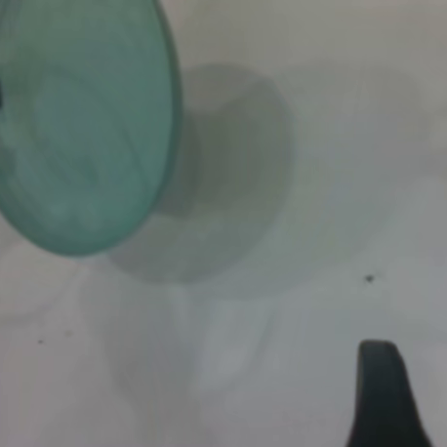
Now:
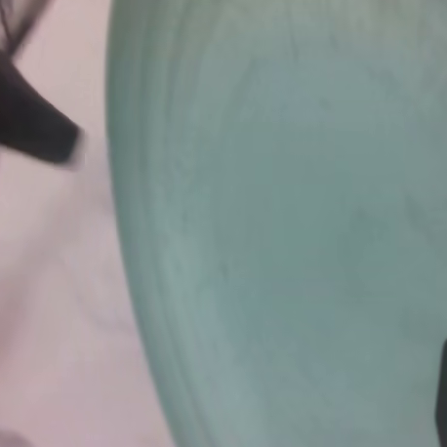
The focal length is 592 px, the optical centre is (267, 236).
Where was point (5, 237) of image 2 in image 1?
out of view
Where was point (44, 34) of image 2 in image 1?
out of view
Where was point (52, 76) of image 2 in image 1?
out of view
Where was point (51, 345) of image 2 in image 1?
out of view
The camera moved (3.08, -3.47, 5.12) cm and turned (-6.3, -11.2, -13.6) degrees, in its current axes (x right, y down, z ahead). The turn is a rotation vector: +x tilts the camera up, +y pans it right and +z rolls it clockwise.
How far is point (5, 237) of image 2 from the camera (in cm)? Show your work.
Match in image 1: out of view, so can't triangulate
Estimated depth ≈ 57.5 cm
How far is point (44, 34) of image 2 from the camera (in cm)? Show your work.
Match in image 1: out of view, so can't triangulate
Estimated depth ≈ 66.3 cm
